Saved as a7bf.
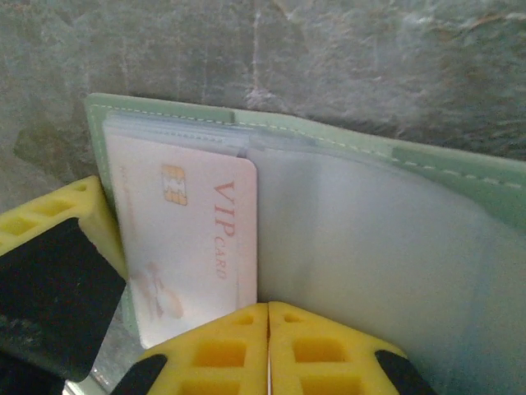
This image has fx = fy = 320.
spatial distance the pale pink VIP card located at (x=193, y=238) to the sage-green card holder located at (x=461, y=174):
0.072 m.
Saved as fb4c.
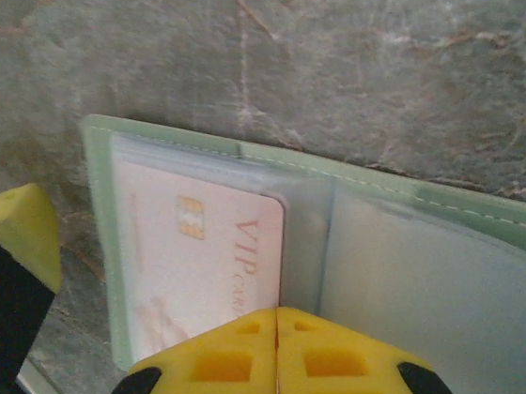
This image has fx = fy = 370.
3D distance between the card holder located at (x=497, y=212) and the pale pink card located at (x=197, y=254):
0.077 m.
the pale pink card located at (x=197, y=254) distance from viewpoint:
0.109 m.
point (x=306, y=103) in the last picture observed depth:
0.084 m.
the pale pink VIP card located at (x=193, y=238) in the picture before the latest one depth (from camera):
0.098 m.
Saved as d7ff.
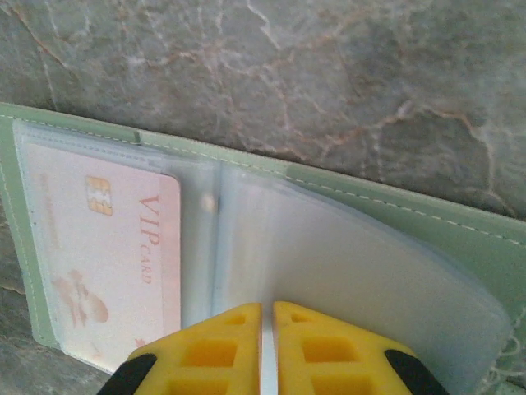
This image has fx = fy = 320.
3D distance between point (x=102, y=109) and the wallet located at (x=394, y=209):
0.087 m.
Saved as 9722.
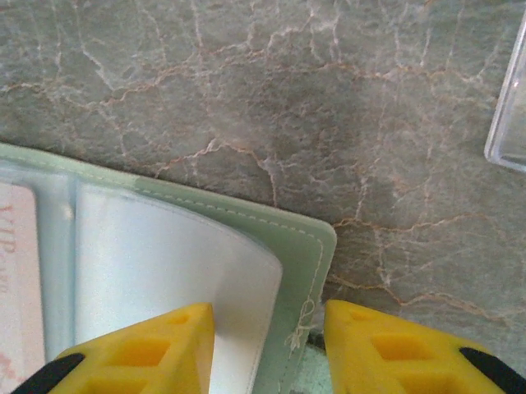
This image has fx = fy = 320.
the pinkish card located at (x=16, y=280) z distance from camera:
0.100 m.
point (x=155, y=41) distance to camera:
0.082 m.
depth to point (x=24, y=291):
0.100 m.
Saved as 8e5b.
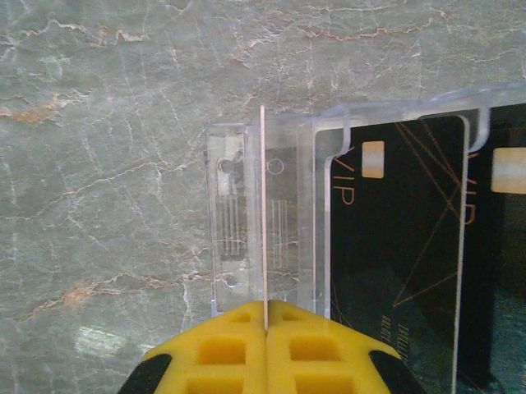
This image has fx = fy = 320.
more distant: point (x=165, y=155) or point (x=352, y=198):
Point (x=165, y=155).
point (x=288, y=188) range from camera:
0.165 m.
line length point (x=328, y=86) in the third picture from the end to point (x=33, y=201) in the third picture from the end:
0.109 m.
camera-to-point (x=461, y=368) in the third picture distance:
0.079 m.
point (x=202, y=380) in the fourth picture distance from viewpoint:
0.081 m.
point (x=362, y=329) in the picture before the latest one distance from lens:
0.072 m.
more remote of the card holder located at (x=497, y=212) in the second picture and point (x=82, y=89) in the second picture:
Point (x=82, y=89) in the second picture.
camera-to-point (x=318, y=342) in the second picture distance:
0.072 m.
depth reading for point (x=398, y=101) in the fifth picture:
0.162 m.
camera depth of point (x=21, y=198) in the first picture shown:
0.177 m.
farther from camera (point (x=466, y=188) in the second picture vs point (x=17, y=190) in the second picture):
Point (x=17, y=190) in the second picture.
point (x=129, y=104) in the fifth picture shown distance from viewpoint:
0.164 m.
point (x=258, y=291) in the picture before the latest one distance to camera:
0.093 m.
